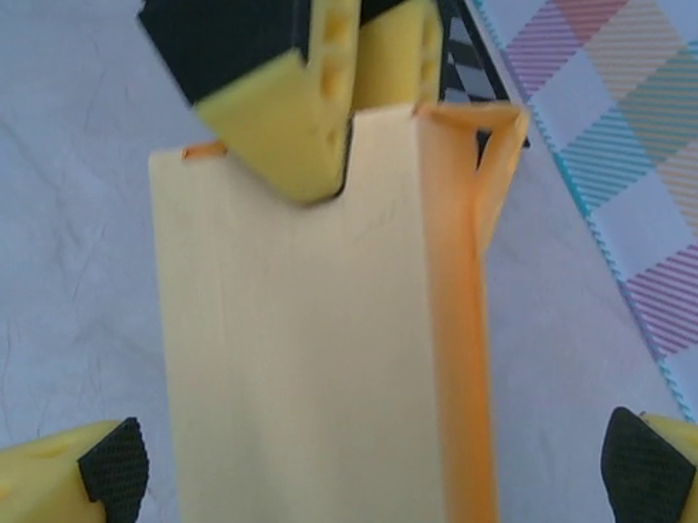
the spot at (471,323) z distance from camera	5.9 inches
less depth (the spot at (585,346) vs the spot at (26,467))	The spot at (26,467)
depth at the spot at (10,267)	12.3 inches
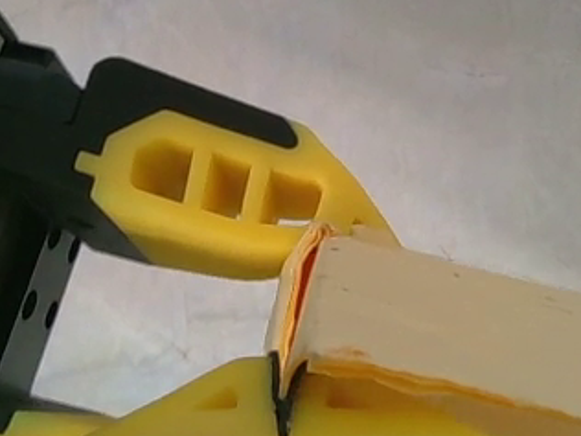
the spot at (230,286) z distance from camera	14.5 inches
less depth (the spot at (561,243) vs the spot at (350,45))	The spot at (561,243)
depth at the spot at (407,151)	12.8 inches
